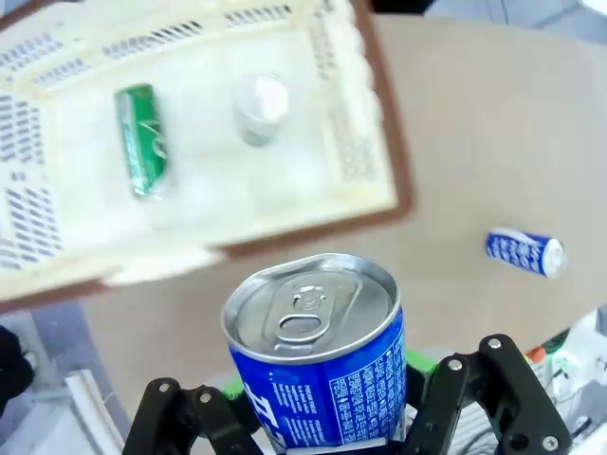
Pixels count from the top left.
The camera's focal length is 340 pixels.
Q1. Need the closer of the bottle at (261, 106) and the can at (319, 355) to the camera.
A1. can

Q2. What's the depth to pixel (308, 98)? Measure in cm. Digits only.
A2. 41.5

Q3. Say which is more distant from the camera: pixel (471, 169) or pixel (447, 361).
A3. pixel (471, 169)

Q4. Check if pixel (291, 414) is closer to camera than pixel (444, 303). Reply YES or NO.
A4. YES.

